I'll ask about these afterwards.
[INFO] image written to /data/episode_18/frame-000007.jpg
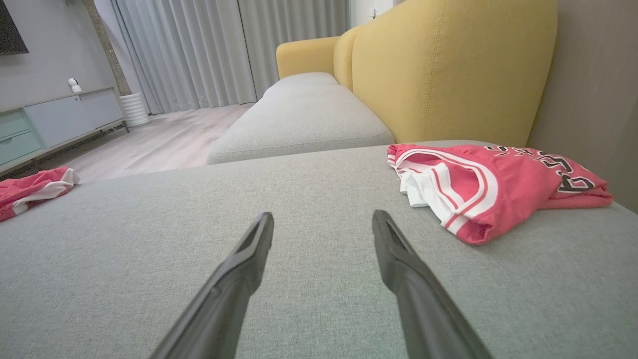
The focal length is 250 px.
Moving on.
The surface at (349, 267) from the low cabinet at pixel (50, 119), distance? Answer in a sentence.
A string stretched from the surface at (349, 267) to the low cabinet at pixel (50, 119) would measure 2.86 m.
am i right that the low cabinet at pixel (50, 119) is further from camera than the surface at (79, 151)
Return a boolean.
False
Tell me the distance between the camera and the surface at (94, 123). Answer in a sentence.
Judging by eye, the surface at (94, 123) is 2.34 m from the camera.
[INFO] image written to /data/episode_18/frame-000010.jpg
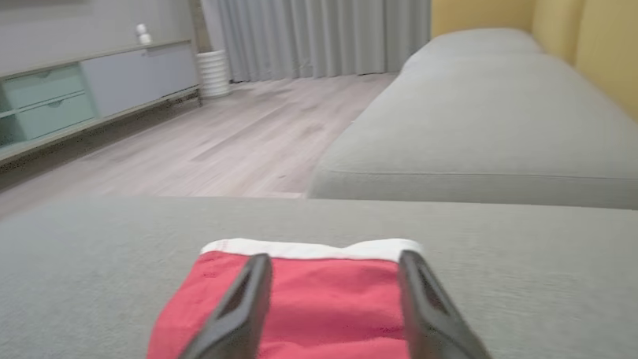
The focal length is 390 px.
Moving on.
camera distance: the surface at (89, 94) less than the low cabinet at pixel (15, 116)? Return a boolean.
False
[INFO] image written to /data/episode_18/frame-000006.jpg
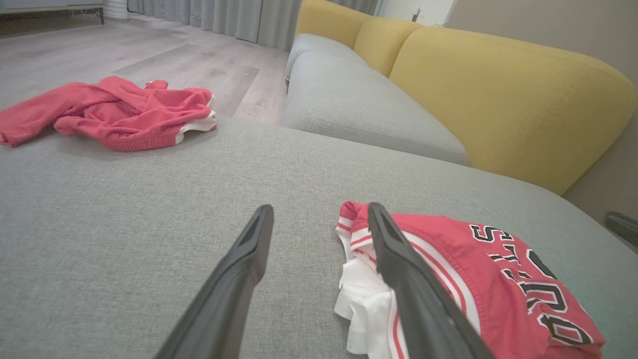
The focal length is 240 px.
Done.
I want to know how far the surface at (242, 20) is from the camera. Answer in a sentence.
Looking through the camera, the surface at (242, 20) is about 3.15 m away.
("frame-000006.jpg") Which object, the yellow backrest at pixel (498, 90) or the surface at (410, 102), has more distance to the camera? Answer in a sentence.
Checking the yellow backrest at pixel (498, 90) against the surface at (410, 102), the farther from the camera turns out to be the surface at (410, 102).
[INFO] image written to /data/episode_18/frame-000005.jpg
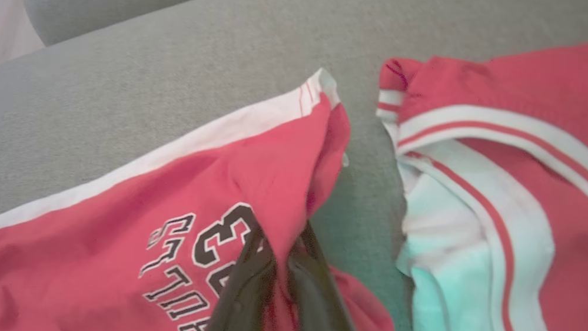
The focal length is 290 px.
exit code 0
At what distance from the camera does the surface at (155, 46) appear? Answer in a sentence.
From where the picture was taken, the surface at (155, 46) is about 0.23 m away.
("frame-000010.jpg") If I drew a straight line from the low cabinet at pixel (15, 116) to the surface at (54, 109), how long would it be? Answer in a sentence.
A straight line from the low cabinet at pixel (15, 116) to the surface at (54, 109) would be 0.22 m long.
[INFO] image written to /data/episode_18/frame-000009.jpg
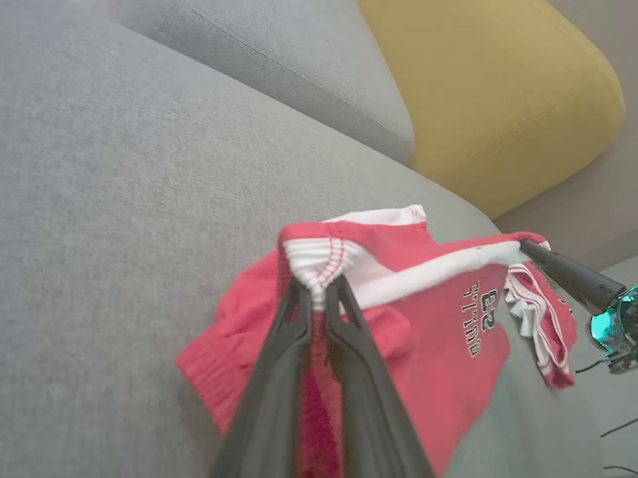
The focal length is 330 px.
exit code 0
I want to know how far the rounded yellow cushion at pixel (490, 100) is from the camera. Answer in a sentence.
From where the picture was taken, the rounded yellow cushion at pixel (490, 100) is about 0.67 m away.
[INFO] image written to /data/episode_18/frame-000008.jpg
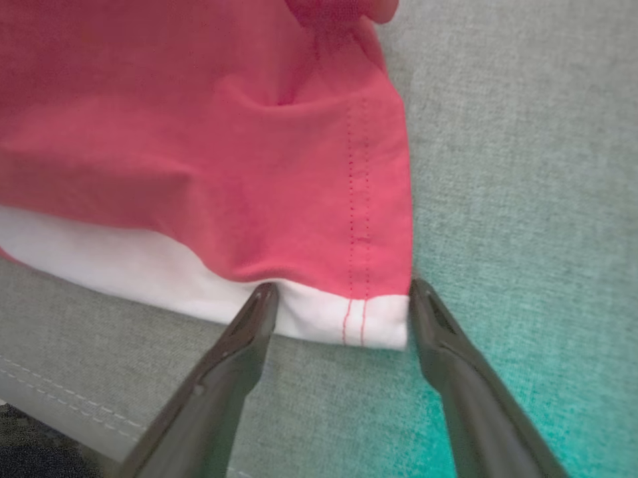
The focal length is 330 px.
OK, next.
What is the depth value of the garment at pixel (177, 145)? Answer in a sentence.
Seen from the camera, the garment at pixel (177, 145) lies at a depth of 0.10 m.
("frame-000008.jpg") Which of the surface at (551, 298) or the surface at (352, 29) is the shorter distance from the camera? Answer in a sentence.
Of the surface at (551, 298) and the surface at (352, 29), the camera is closer to the surface at (551, 298).
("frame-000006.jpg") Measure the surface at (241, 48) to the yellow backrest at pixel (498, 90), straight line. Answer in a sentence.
The vector from the surface at (241, 48) to the yellow backrest at pixel (498, 90) has a length of 2.81 m.
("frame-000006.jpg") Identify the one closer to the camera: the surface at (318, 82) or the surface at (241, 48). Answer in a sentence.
Weighing the surface at (318, 82) against the surface at (241, 48) for camera distance, the nearer is the surface at (318, 82).
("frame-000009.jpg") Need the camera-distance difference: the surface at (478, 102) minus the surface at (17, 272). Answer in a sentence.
Subtracting the depth of the surface at (17, 272) from that of the surface at (478, 102) gives 0.56 m.
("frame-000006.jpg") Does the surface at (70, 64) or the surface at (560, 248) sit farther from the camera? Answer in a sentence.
Between the surface at (560, 248) and the surface at (70, 64), the one that lies farther from the camera is the surface at (70, 64).
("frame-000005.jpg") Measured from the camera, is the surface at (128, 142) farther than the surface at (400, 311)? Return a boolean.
True
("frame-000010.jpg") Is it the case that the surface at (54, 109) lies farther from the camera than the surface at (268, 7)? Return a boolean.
False
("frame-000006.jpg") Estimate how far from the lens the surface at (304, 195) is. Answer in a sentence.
In camera coordinates, the surface at (304, 195) has a depth of 0.28 m.
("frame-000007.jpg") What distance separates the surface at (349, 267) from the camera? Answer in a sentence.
The distance from the camera to the surface at (349, 267) is 0.22 m.
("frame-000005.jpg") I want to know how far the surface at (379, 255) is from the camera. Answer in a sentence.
The photo places the surface at (379, 255) at a depth of 0.14 m.
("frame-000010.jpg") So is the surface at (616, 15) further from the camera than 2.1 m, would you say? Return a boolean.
False
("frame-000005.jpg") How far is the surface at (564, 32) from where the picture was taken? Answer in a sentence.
The depth of the surface at (564, 32) is 0.18 m.
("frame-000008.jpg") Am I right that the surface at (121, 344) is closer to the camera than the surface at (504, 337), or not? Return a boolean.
False
